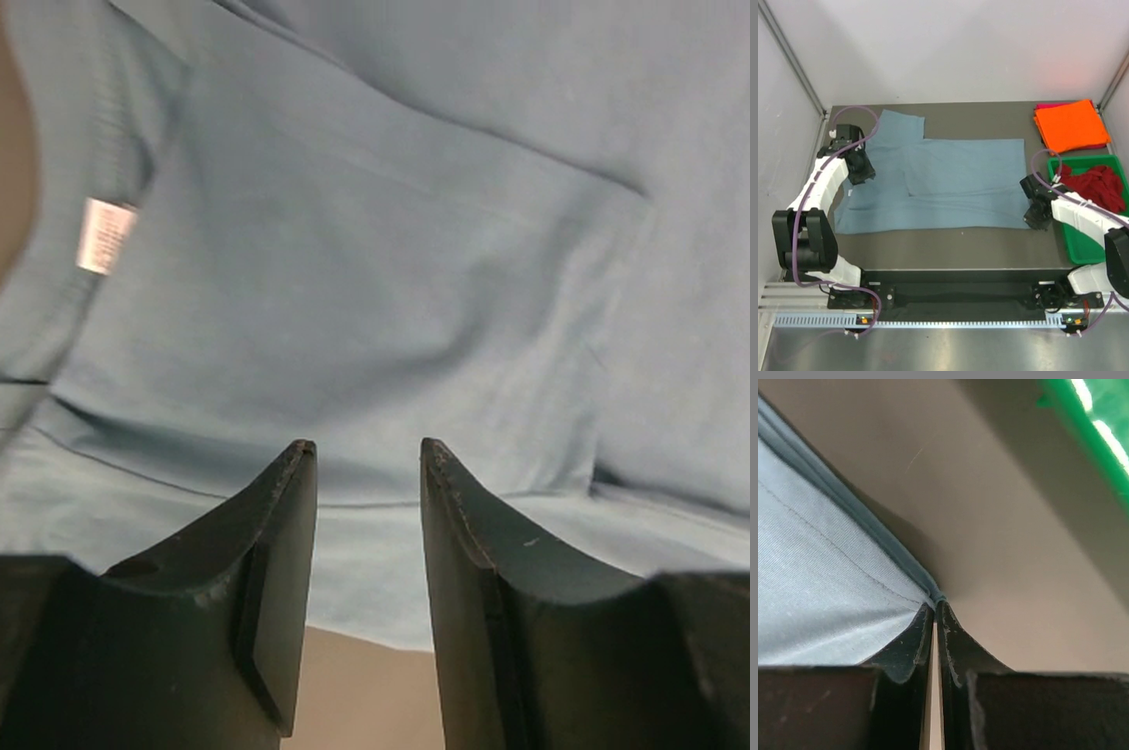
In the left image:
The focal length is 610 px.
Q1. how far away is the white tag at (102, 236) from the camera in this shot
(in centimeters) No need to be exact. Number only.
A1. 22

